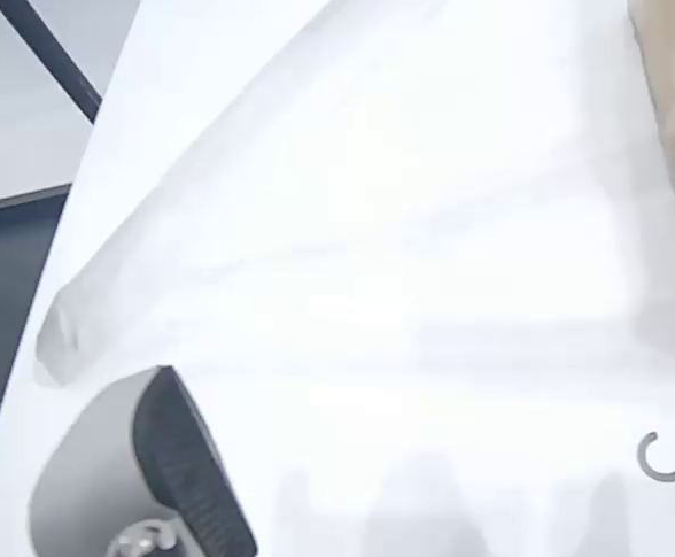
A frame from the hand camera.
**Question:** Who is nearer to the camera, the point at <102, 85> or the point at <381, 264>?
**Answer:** point at <381, 264>

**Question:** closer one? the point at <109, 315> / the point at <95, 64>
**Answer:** point at <109, 315>

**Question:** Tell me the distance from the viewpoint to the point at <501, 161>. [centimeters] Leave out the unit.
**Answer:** 26.9

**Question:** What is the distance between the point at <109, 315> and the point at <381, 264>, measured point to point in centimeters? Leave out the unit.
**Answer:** 13.0

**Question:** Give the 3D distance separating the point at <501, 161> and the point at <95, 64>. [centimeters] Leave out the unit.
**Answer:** 186.7

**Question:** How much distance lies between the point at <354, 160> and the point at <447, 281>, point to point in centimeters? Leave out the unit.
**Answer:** 9.4

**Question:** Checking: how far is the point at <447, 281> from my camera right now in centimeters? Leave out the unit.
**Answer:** 23.8

